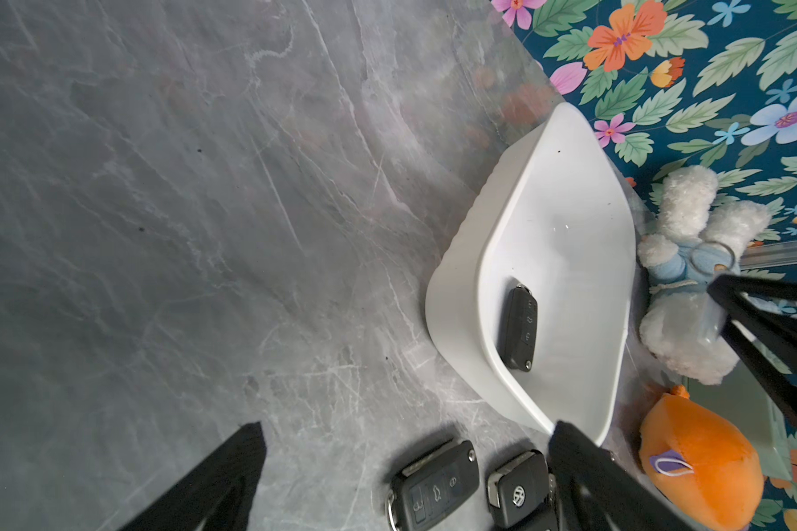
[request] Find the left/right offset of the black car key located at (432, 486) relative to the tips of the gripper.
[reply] right by 0.4 inches
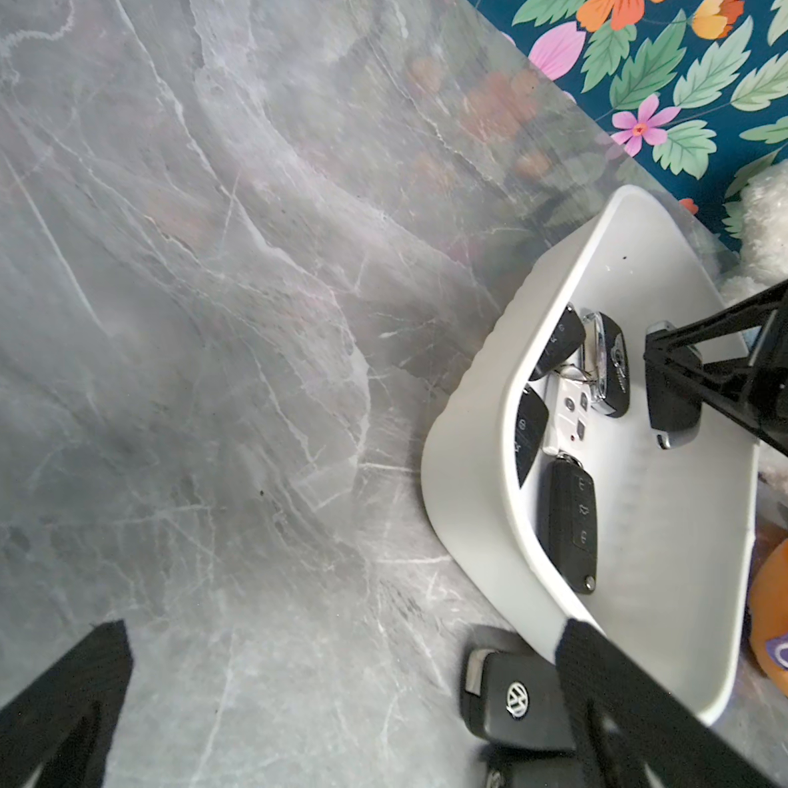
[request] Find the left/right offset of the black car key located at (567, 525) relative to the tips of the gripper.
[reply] right by 4.4 inches
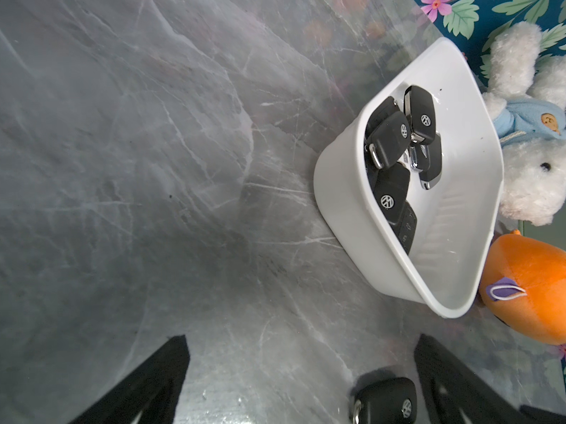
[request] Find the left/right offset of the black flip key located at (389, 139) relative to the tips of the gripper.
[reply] right by 2.9 inches
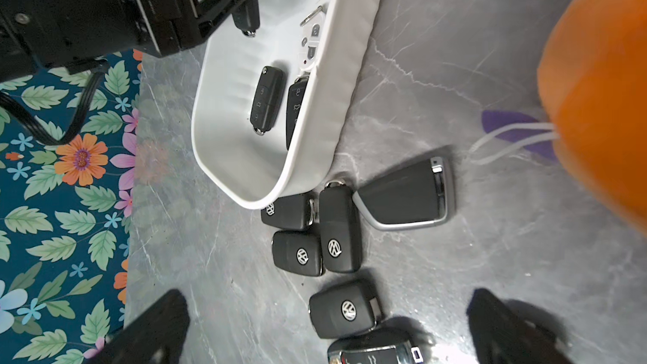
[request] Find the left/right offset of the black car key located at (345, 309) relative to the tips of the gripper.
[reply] right by 0.8 inches
